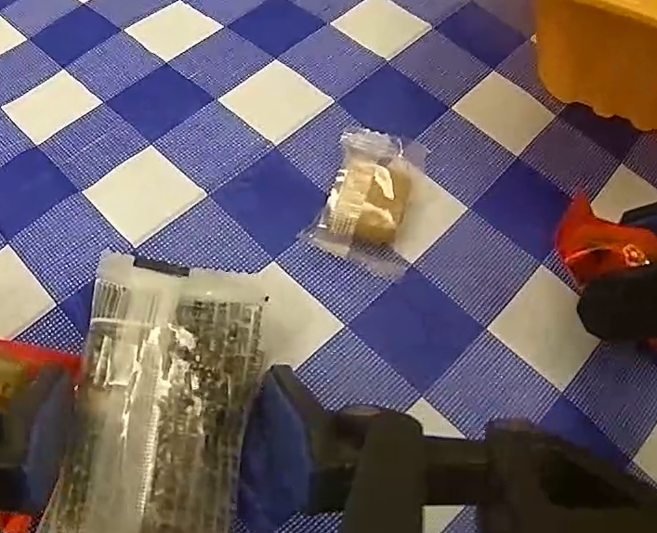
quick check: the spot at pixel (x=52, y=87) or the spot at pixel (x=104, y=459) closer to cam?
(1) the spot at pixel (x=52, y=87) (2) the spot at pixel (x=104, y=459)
2
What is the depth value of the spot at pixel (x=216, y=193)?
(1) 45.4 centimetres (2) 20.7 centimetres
2
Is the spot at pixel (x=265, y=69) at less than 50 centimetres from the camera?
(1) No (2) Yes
2
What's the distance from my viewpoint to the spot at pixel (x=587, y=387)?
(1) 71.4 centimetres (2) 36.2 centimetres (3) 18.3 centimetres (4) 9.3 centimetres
3
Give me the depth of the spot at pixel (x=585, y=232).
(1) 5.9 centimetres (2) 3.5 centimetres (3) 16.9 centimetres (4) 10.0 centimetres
3
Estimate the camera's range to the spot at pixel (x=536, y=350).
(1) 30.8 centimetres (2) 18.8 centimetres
2
